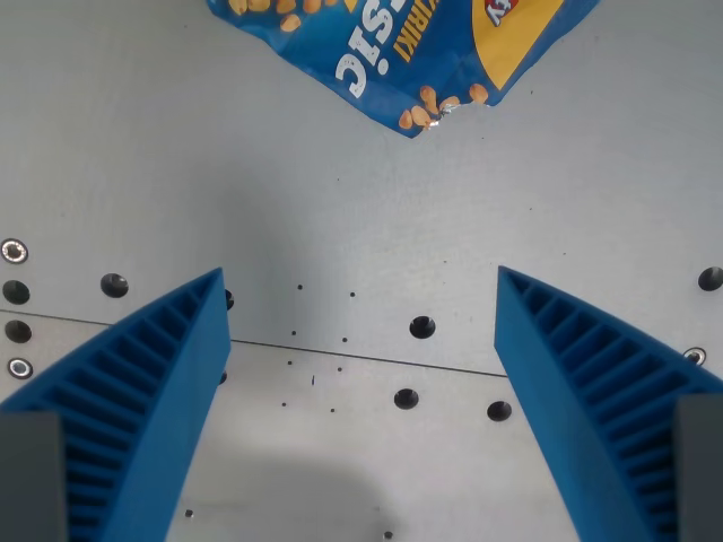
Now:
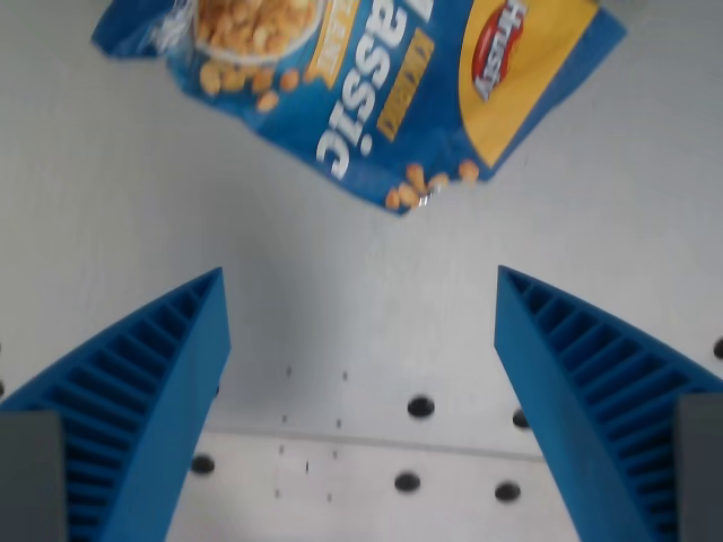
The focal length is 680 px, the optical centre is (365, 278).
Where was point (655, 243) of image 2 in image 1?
[649, 176]
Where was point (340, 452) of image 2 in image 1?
[344, 367]
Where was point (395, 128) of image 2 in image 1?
[411, 50]
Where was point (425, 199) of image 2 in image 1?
[436, 122]
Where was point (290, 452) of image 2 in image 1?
[298, 366]
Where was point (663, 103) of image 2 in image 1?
[663, 39]
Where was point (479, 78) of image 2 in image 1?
[491, 6]
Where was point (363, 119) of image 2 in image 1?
[381, 41]
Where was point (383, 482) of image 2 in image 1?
[383, 399]
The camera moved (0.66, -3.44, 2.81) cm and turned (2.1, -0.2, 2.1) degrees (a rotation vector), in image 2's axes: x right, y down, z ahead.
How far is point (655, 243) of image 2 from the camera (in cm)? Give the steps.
Same point in image 1: (649, 176)
Lens distortion: small
Without the rotation = (649, 176) rotated by (-2.1, 0.2, -2.1) degrees = (647, 191)
Shift in y = 191 − 243 = -52 px
Pixels from centre = 191 − 278 = -87 px
Depth = (focal length × move down − pixels from centre × move ahead) ÷ shift = (680 × (-3.44) − (-87) × 2.81) ÷ (-52) = (-2339.2 − (-244.47)) ÷ (-52) = -2094.73 ÷ (-52) = 40.3 cm
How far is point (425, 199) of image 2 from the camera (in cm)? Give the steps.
Same point in image 1: (436, 122)
Lens distortion: small
Without the rotation = (436, 122) rotated by (-2.1, 0.2, -2.1) degrees = (433, 145)
Shift in y = 145 − 199 = -54 px
Pixels from centre = 145 − 278 = -133 px
Depth = (focal length × move down − pixels from centre × move ahead) ÷ shift = (680 × (-3.44) − (-133) × 2.81) ÷ (-54) = (-2339.2 − (-373.73)) ÷ (-54) = -1965.47 ÷ (-54) = 36.4 cm
